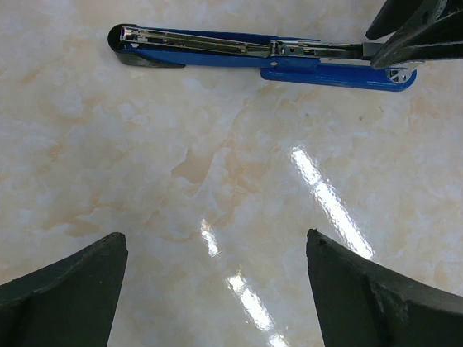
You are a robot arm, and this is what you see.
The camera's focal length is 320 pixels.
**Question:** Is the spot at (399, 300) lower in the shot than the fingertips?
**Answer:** Yes.

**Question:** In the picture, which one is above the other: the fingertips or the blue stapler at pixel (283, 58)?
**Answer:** In the picture, the blue stapler at pixel (283, 58) is above the fingertips.

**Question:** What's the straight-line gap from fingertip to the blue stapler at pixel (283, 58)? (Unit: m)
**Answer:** The gap between the jaw tips and the blue stapler at pixel (283, 58) is about 0.205 meters.

